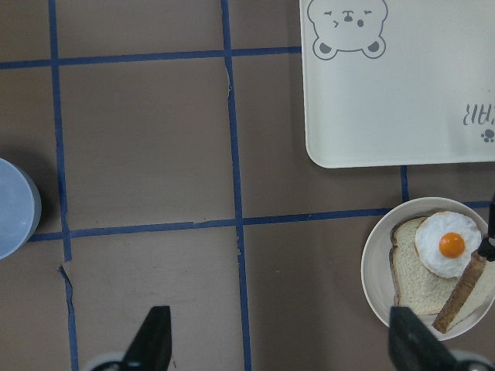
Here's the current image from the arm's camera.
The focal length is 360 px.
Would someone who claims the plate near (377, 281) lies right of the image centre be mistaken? no
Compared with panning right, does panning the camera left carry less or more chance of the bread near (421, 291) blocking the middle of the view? less
